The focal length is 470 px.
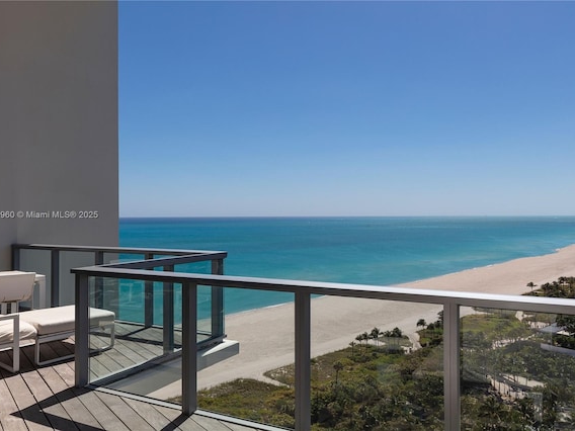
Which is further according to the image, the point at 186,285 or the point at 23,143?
the point at 23,143

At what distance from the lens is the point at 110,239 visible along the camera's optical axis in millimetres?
8920

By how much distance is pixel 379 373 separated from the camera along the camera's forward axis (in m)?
2.36

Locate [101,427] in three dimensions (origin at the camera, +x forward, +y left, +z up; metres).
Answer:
(2.74, 1.09, -1.24)

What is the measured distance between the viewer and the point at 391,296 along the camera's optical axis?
2.28 metres

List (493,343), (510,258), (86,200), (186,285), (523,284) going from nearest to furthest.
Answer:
(493,343) < (186,285) < (86,200) < (523,284) < (510,258)

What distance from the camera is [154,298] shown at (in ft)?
10.7

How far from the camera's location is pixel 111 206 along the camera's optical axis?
8920 millimetres

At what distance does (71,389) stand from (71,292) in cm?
320

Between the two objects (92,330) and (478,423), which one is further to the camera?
(92,330)

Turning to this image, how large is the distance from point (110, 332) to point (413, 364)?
7.39 feet

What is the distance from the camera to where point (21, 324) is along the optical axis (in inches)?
160

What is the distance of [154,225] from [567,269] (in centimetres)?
4201

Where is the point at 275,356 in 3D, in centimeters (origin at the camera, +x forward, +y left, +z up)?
(264, 7, -80)

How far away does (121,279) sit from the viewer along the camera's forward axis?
3318mm

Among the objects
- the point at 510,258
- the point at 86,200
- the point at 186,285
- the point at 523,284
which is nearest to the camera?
the point at 186,285

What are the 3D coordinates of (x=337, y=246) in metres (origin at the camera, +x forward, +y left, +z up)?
(45.11, -4.86, -2.99)

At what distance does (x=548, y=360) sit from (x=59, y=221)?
25.3 ft

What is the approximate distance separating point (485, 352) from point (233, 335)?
1.54 meters

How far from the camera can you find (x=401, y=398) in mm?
2304

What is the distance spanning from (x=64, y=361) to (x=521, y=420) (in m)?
3.63

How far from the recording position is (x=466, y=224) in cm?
4958
